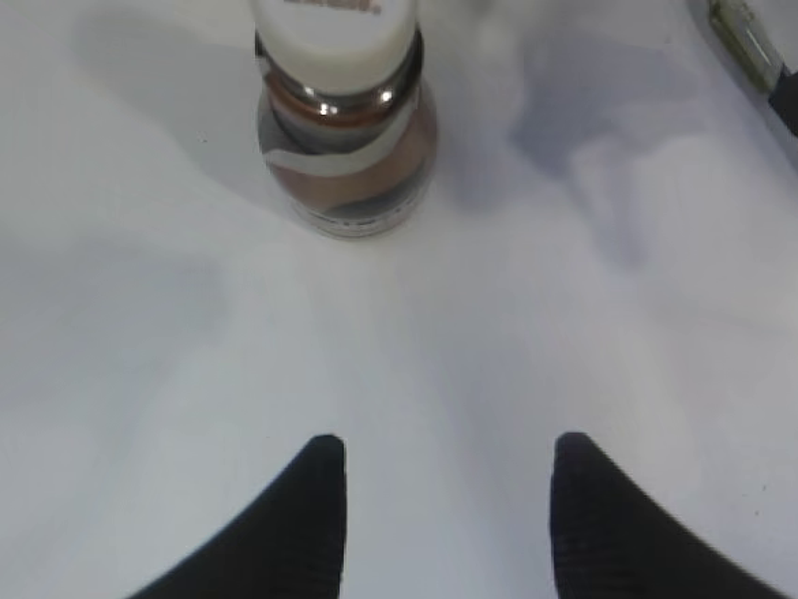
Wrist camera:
gripper tip distance to the bottle located at [347, 119] (centimetres) = 9
